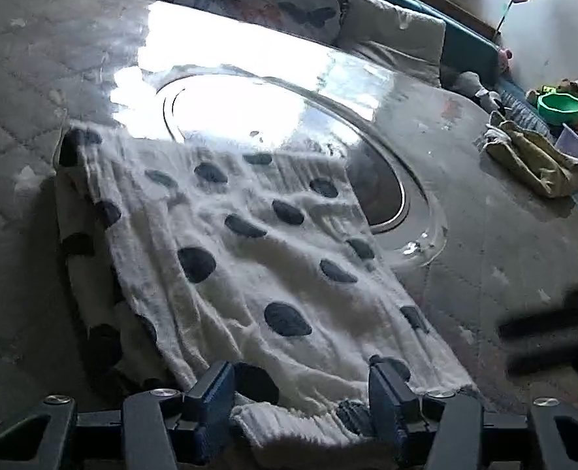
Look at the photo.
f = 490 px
In the depth comparison of the point at (385,187) and the point at (83,152), the closer one is the point at (83,152).
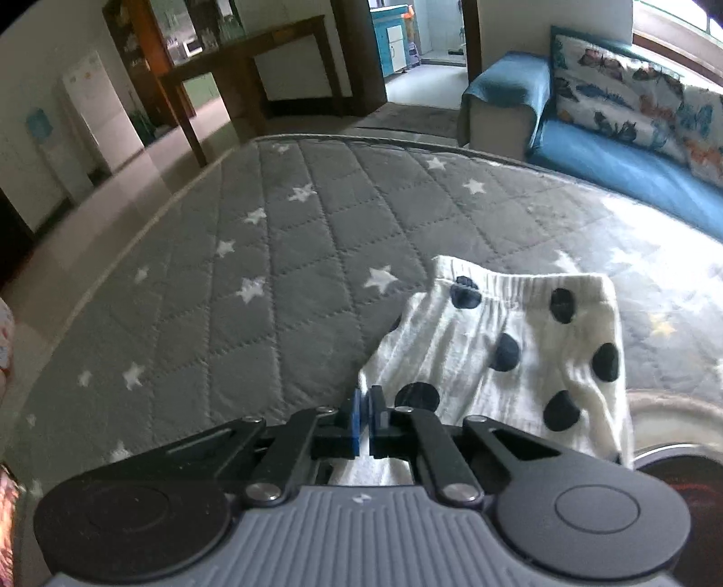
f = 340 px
In the depth comparison of the point at (191,154) and the point at (450,51), the closer one is the point at (191,154).
